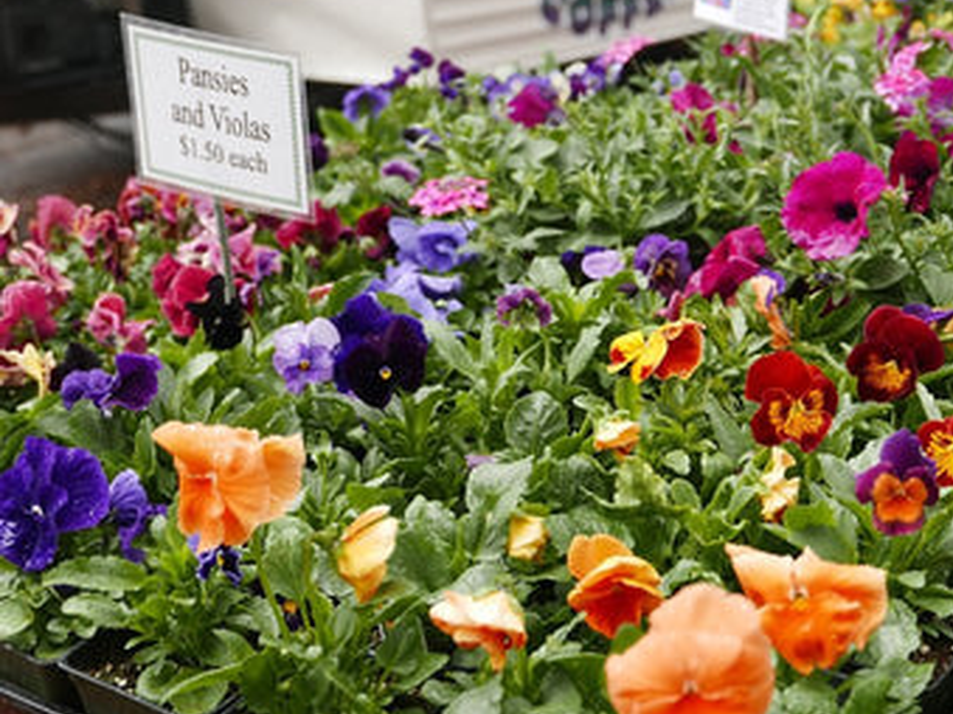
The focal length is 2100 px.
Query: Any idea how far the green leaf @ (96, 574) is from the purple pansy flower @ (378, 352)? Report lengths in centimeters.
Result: 17.9 cm.
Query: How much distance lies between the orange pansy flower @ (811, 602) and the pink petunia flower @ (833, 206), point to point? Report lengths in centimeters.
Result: 36.9 cm.
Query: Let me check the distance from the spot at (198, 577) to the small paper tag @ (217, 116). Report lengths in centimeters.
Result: 29.5 cm.
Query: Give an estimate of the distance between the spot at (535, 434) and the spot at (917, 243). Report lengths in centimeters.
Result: 28.2 cm.
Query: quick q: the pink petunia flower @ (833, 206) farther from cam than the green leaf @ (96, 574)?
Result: Yes.
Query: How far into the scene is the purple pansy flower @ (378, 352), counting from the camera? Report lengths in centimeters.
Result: 108.9 cm.
